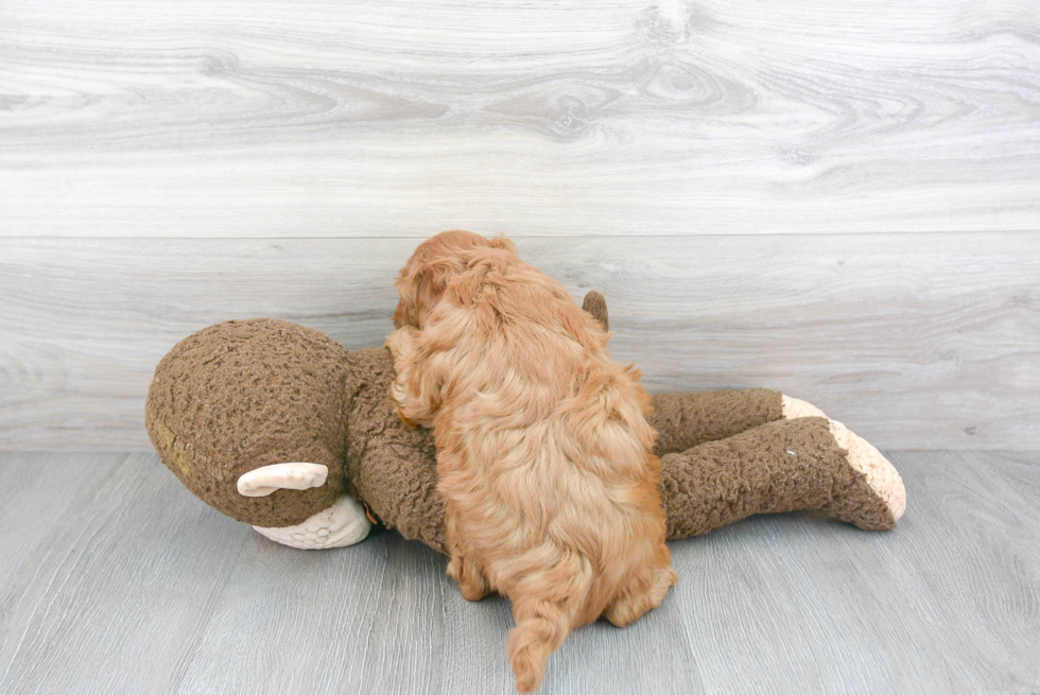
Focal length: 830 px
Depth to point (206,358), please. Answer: around 61.6 cm
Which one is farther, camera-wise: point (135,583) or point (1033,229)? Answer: point (1033,229)
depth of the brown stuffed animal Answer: around 63.3 cm
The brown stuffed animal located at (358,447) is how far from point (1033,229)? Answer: around 62.7 cm
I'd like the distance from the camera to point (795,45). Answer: around 69.6 cm
